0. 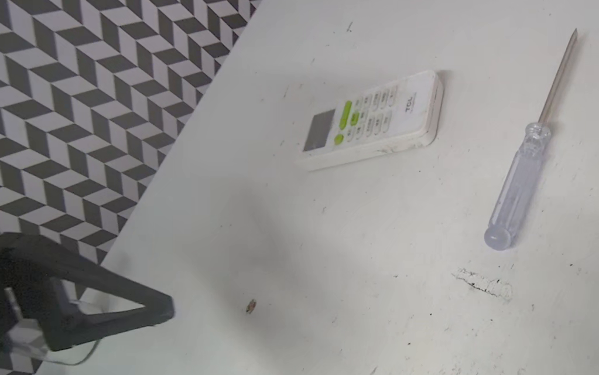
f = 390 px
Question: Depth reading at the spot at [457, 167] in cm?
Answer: Approximately 25cm.

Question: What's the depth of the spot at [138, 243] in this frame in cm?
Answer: Approximately 57cm.

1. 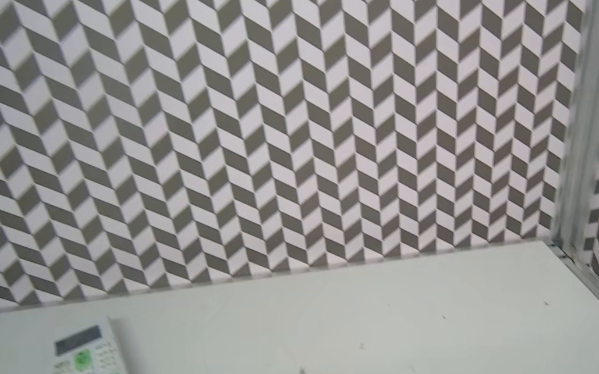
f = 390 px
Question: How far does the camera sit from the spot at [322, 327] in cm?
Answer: Approximately 38cm.

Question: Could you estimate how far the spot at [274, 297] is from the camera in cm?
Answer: Approximately 44cm.

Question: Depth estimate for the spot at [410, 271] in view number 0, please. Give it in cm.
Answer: Approximately 24cm.

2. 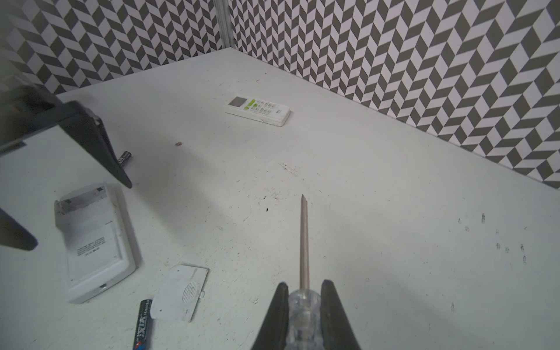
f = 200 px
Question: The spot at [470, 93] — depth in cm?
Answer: Approximately 36cm.

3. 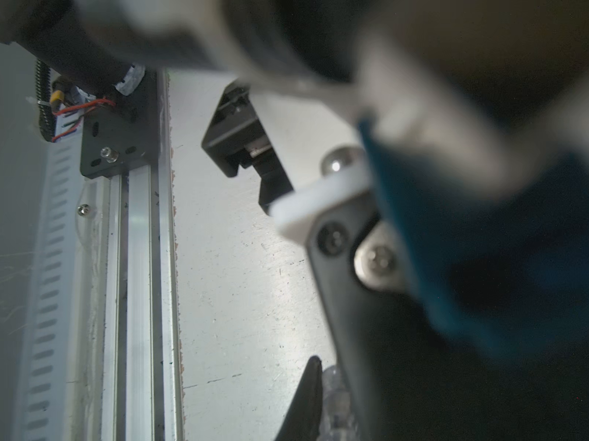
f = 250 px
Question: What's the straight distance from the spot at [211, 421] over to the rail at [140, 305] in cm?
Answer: Approximately 10cm.

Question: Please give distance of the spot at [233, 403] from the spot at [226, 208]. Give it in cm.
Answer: Approximately 13cm.

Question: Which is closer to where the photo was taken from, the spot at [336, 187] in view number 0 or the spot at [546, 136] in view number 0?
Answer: The spot at [546, 136] in view number 0.

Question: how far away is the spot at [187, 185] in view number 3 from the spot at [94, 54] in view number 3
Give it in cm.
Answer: Approximately 13cm.

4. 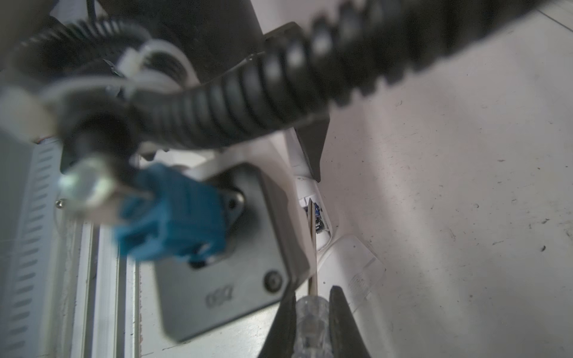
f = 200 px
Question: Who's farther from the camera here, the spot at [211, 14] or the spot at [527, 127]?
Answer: The spot at [527, 127].

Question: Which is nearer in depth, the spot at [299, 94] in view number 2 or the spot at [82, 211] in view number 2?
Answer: The spot at [82, 211] in view number 2.

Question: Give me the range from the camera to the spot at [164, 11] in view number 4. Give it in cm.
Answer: Approximately 6cm.

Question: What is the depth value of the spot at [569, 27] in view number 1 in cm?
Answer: Approximately 39cm.

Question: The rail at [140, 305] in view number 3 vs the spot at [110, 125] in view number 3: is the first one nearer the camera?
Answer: Yep.

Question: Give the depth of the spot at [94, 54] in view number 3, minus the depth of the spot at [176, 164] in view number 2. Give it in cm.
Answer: -9cm.

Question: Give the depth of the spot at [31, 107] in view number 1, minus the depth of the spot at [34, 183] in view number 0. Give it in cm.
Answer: -17cm.

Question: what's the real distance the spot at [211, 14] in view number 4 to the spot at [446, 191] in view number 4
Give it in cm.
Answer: Approximately 20cm.

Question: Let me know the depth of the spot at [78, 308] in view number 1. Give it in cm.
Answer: Approximately 51cm.

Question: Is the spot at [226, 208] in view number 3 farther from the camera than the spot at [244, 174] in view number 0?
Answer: Nope.

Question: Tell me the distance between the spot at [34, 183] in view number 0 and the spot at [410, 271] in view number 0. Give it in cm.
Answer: Approximately 55cm.

